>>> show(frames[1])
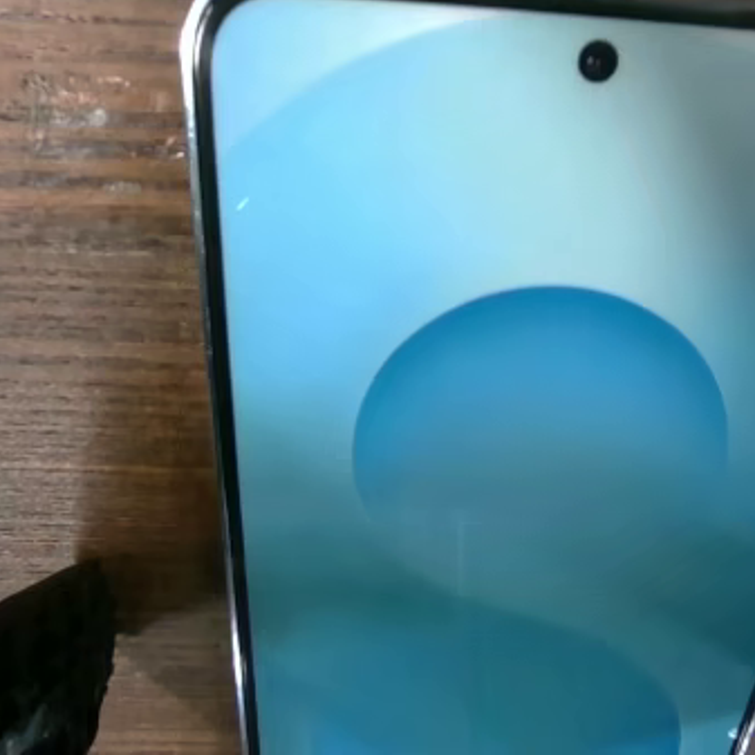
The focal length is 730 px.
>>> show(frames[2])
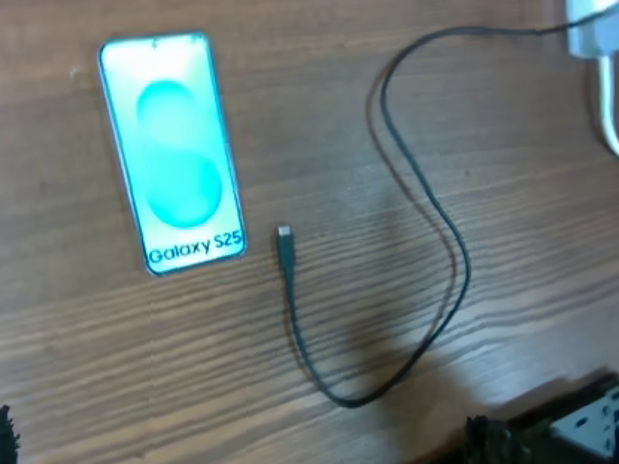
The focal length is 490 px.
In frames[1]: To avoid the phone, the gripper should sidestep left.
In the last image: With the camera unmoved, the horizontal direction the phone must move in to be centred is right.
